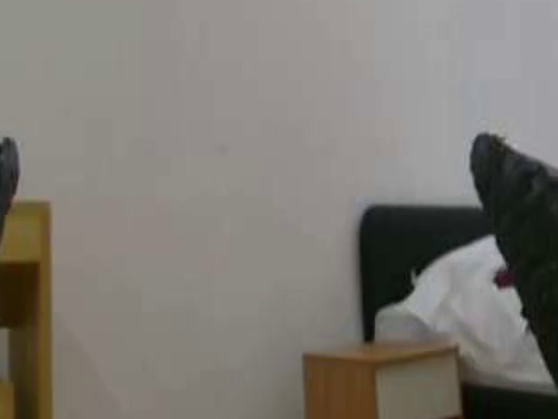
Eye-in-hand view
What distance separates pixel (201, 27) from the camera? -> approximately 2.16m
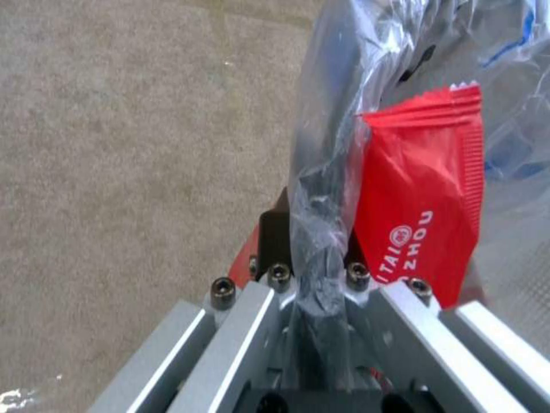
What distance separates pixel (263, 86) from the camera? -> approximately 0.69m
